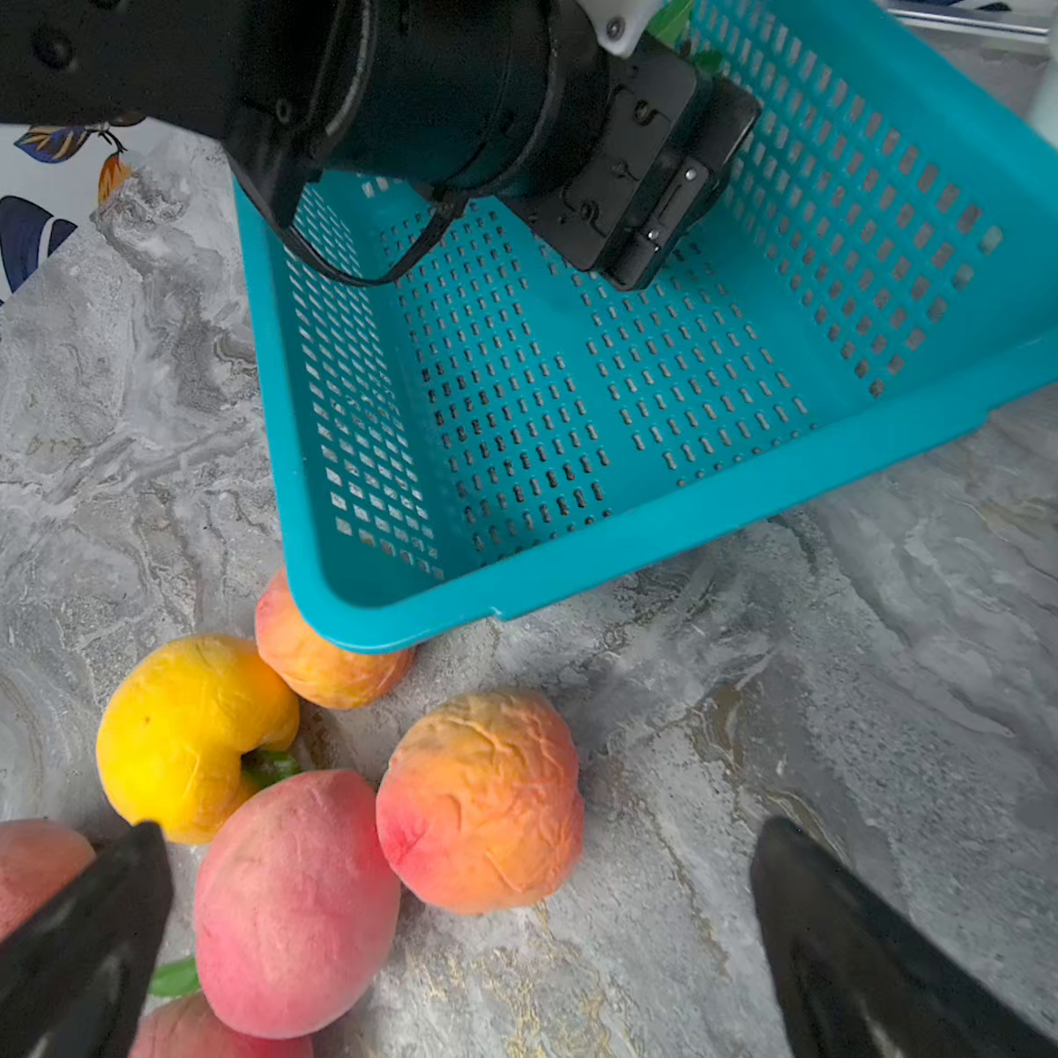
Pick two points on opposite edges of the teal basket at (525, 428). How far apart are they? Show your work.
Actual size: about 25.9 cm
Opposite edges: (271, 453), (1033, 133)
Size in pixels = sqrt((1033 - 271)^2 + (453 - 133)^2) = 826 px
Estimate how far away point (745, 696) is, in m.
0.237
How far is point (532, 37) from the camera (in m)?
0.177
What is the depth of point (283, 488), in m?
0.210
